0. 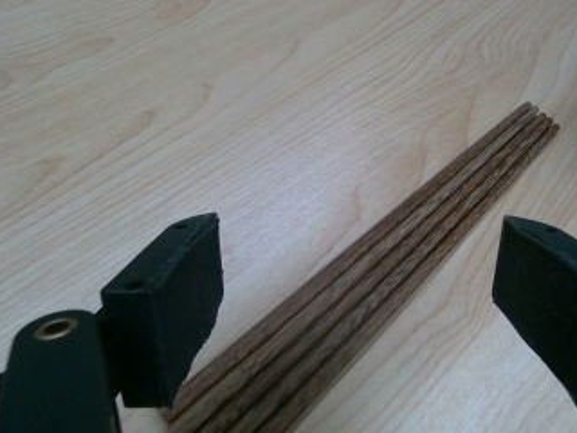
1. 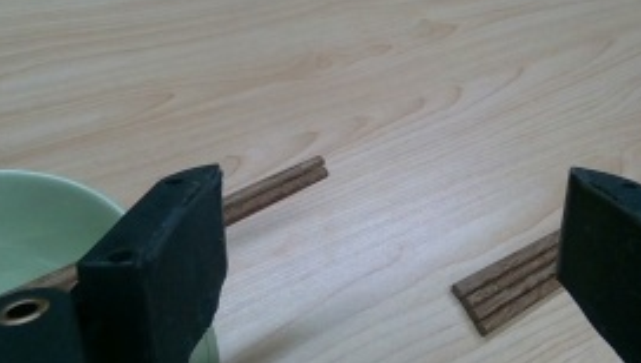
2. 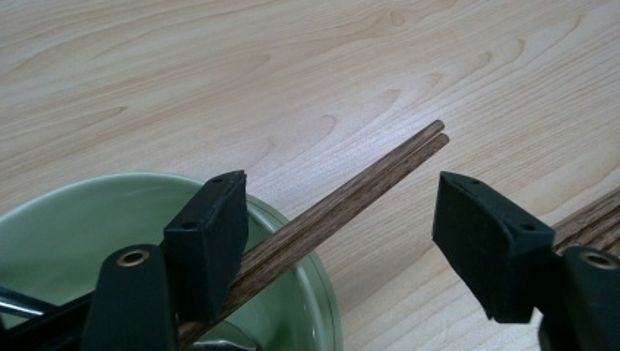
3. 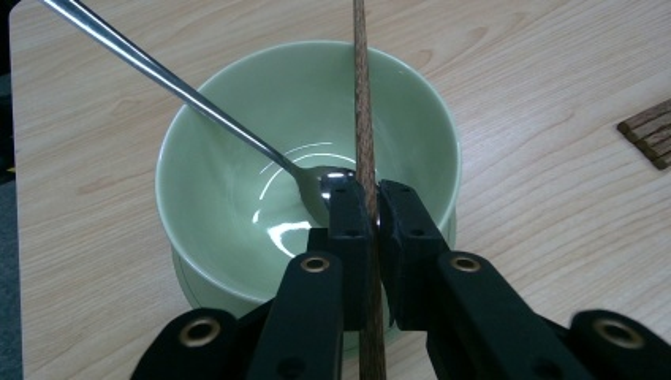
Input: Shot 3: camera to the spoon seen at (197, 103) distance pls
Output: 149 millimeters.
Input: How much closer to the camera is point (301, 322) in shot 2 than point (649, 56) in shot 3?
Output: 138 millimeters.
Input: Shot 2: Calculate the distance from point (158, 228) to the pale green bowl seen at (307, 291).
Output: 69 millimeters.
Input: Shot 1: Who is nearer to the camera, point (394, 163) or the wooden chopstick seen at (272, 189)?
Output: The wooden chopstick seen at (272, 189).
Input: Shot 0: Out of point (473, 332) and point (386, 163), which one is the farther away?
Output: Point (386, 163).
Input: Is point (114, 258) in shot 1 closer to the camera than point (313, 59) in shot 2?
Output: Yes.
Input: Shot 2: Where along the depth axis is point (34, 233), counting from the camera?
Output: 104 millimeters.
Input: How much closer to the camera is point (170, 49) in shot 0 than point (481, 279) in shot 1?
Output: 37 millimeters.
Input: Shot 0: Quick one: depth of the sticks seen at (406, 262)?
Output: 165 millimeters.
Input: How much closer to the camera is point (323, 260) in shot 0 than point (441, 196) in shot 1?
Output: 128 millimeters.
